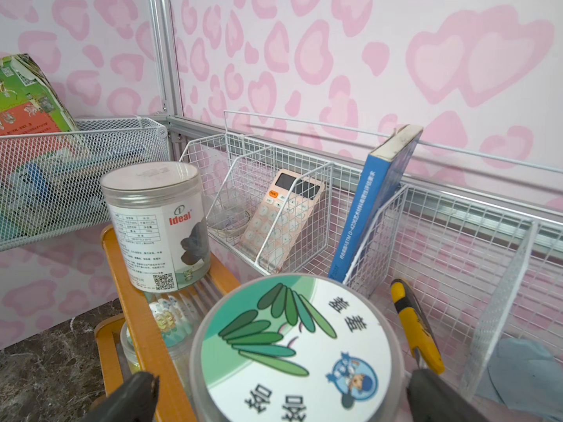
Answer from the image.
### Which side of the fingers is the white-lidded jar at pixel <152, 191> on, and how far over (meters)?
0.106 to the left

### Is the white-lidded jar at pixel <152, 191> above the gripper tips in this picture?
yes

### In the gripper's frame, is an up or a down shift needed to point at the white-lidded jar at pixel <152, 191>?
up

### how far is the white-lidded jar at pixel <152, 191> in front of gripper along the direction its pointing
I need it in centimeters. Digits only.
14.5

